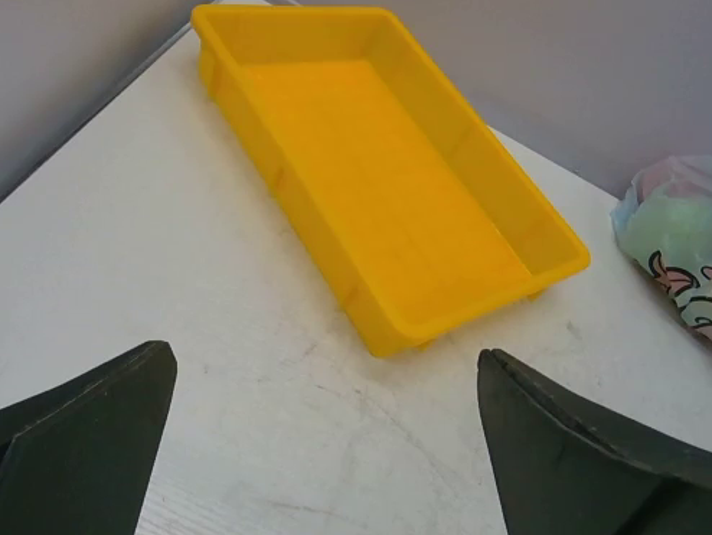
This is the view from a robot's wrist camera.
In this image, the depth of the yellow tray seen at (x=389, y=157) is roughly 59.2 cm.
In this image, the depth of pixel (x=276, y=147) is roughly 45.0 cm.
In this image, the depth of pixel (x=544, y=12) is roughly 64.2 cm.
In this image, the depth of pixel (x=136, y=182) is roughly 45.2 cm.
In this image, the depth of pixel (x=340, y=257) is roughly 42.2 cm.
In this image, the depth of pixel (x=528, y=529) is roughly 10.7 cm.
